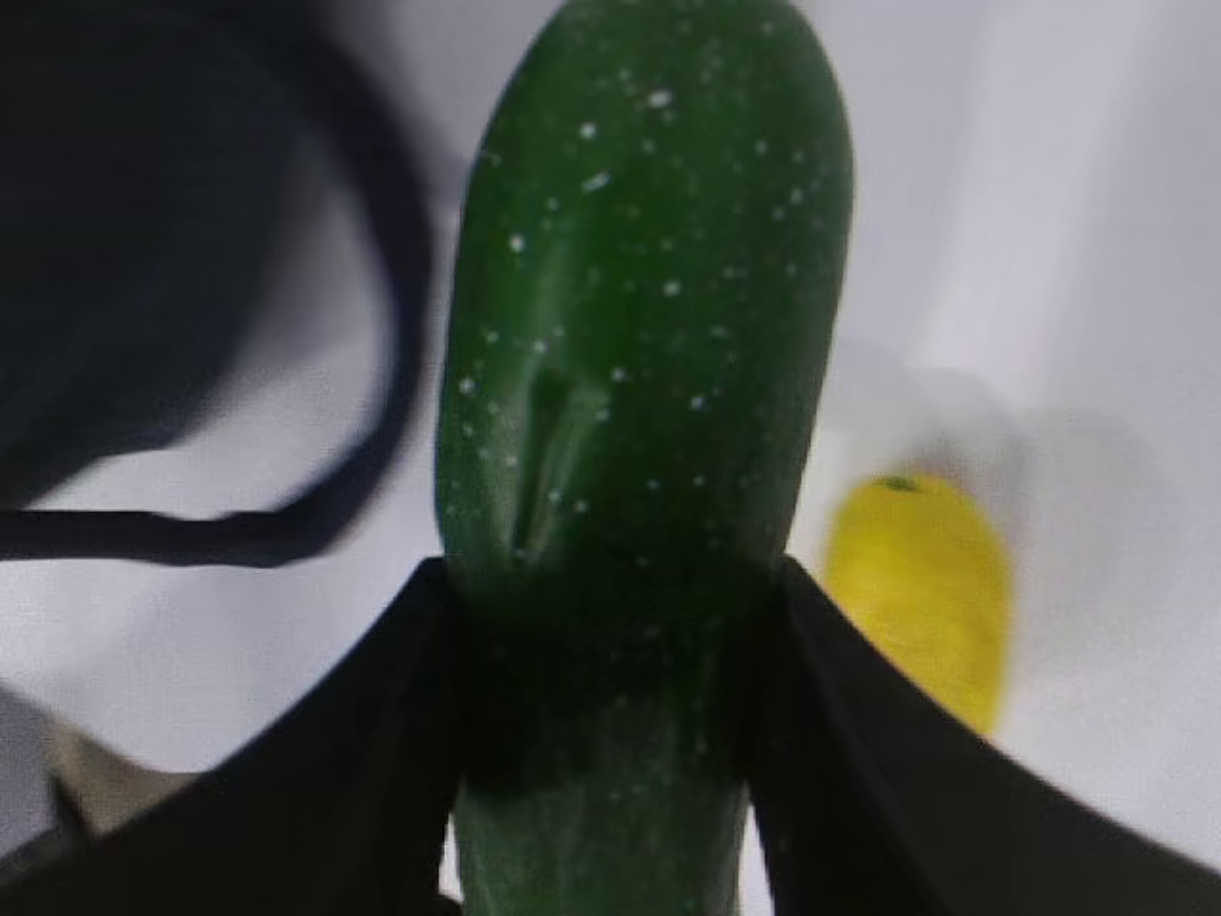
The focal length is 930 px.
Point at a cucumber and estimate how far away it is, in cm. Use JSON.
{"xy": [638, 344], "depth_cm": 9.0}
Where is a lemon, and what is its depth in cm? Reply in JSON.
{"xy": [920, 584], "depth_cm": 20.8}
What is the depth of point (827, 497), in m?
0.254
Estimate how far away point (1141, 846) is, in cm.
6.3
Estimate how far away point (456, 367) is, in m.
0.099
